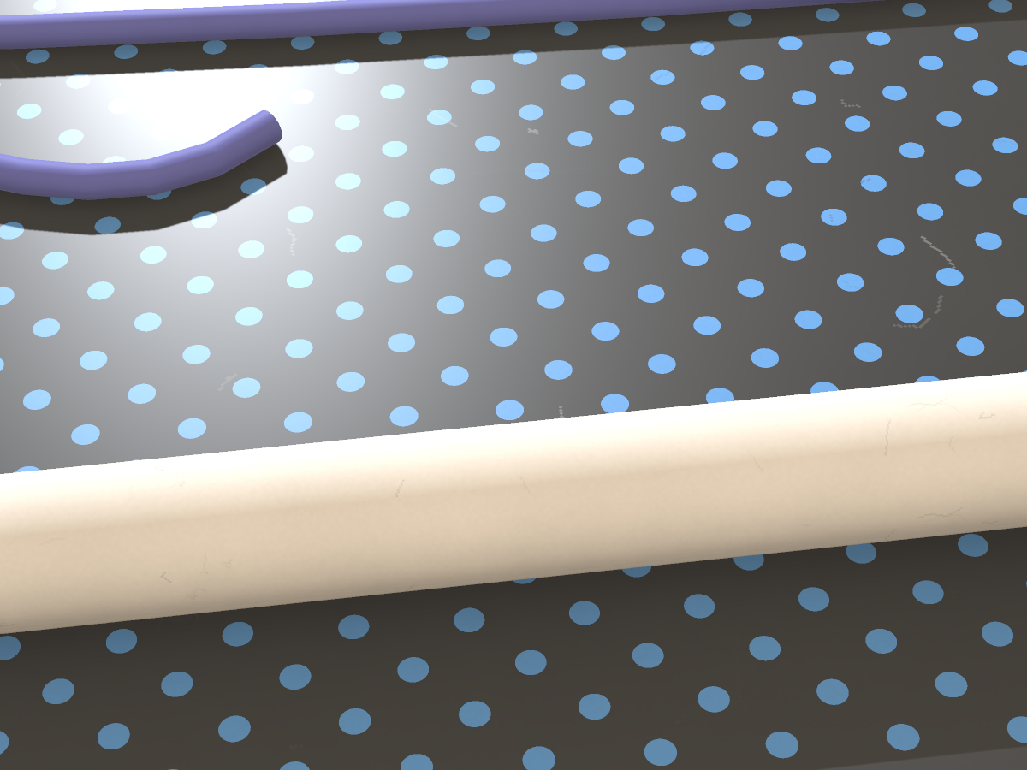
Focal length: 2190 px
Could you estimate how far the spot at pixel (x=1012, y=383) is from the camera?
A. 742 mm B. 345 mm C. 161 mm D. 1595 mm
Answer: B
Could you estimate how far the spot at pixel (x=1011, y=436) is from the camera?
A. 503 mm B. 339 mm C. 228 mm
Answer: B
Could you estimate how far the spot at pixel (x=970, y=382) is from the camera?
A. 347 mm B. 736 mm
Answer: A
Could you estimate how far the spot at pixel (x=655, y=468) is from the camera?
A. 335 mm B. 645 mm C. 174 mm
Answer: A
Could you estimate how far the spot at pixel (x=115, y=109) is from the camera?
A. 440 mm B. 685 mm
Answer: A
